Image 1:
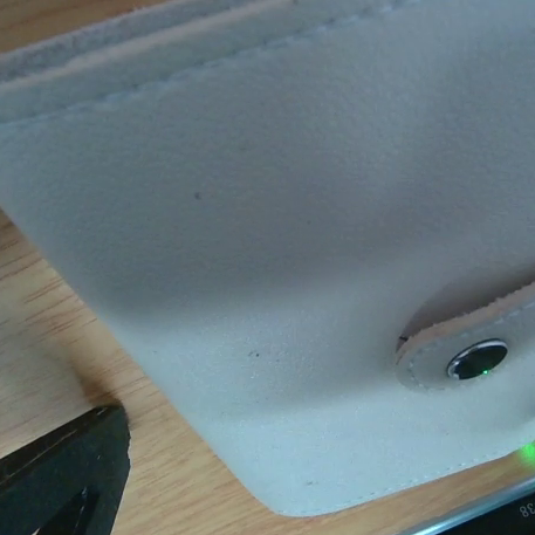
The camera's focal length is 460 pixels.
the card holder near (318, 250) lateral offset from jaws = Left 0.3 cm.
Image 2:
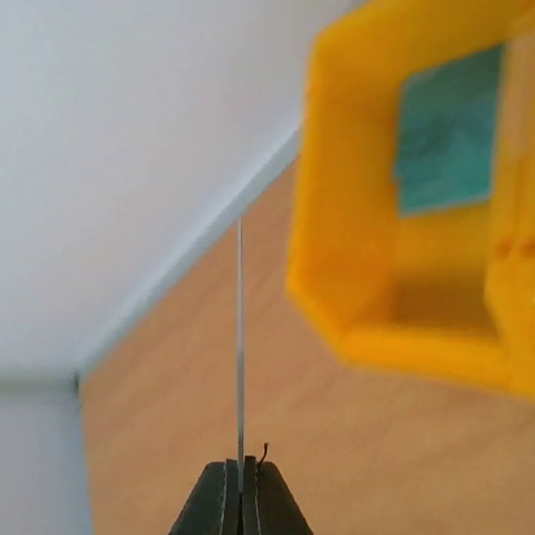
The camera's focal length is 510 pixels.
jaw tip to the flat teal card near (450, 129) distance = 24.4 cm.
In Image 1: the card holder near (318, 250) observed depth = 5.8 cm.
